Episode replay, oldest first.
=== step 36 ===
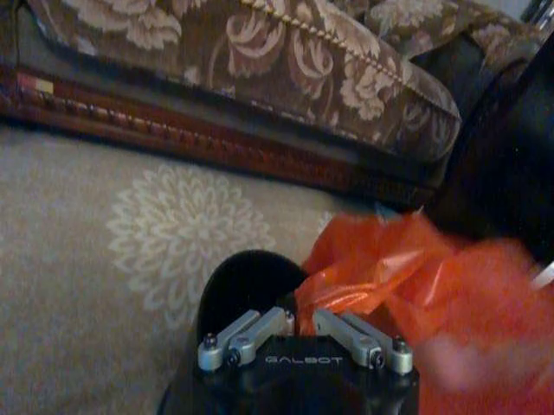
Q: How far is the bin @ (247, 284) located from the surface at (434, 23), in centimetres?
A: 115.4
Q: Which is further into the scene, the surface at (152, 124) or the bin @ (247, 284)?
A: surface at (152, 124)
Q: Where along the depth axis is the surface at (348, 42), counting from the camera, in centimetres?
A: 73.7
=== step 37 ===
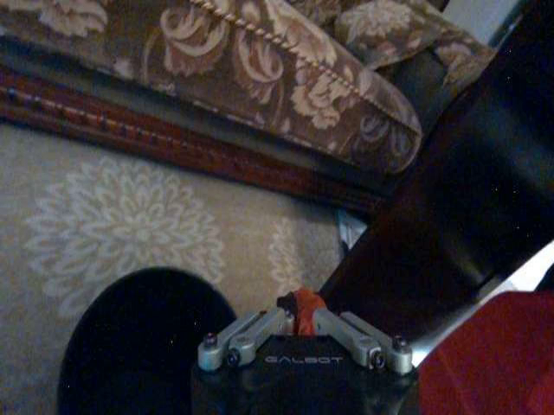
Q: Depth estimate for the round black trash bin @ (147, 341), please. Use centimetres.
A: 46.7
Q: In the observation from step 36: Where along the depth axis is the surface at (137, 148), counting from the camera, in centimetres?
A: 81.7
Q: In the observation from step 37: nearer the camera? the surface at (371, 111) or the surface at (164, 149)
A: surface at (164, 149)
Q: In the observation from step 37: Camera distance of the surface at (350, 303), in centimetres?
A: 77.1
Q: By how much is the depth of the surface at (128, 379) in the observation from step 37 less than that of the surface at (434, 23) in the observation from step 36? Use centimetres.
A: 66.8
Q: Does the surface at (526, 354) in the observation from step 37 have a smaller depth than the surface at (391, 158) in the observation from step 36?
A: Yes.
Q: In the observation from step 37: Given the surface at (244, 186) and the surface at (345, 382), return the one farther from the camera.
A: surface at (244, 186)
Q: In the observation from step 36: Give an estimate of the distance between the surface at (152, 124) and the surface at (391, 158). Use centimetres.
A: 87.8
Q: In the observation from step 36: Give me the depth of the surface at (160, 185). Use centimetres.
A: 78.1
